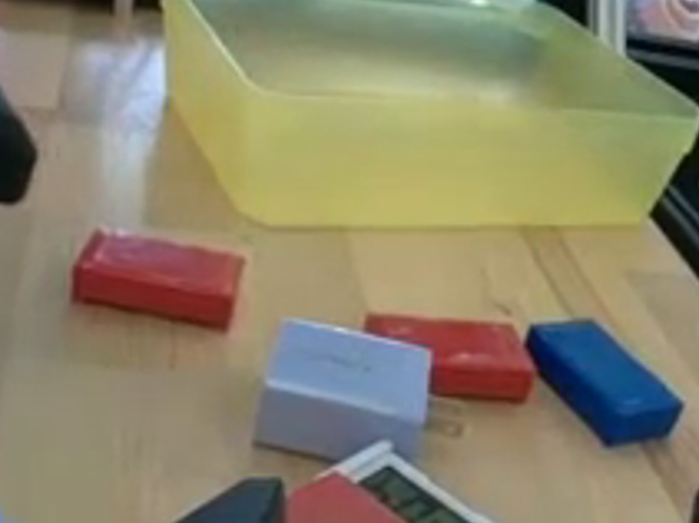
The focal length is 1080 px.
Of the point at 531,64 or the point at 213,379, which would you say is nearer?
the point at 213,379

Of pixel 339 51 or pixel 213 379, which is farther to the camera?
pixel 339 51

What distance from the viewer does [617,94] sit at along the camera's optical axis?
2.064 ft

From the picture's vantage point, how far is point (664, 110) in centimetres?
59.3

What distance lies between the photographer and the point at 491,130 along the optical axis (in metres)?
0.514

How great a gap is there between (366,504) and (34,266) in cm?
19.5

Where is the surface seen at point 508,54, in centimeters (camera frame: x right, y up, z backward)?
(10.6, 13.6, -72.1)

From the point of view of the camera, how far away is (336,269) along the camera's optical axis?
48.3 centimetres

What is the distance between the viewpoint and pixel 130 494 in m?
0.333

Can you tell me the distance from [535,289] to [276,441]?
0.189 metres

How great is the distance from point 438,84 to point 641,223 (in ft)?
0.601

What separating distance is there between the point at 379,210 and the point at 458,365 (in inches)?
5.29

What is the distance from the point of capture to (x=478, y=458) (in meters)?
0.383

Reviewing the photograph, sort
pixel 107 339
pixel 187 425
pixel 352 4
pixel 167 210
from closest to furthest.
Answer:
pixel 187 425 → pixel 107 339 → pixel 167 210 → pixel 352 4

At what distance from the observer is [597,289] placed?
51.8 cm

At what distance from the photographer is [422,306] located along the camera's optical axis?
0.471 meters

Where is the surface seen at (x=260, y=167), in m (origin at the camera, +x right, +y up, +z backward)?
(-0.039, 0.041, -0.486)

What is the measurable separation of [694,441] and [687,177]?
0.488m

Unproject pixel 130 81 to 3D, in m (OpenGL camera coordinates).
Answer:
(-0.124, 0.102, -0.626)

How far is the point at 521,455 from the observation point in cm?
39.0

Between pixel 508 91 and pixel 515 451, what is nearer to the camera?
pixel 515 451

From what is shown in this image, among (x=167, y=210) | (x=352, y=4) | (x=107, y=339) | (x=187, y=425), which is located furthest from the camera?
(x=352, y=4)

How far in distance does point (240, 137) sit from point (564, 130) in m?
0.160
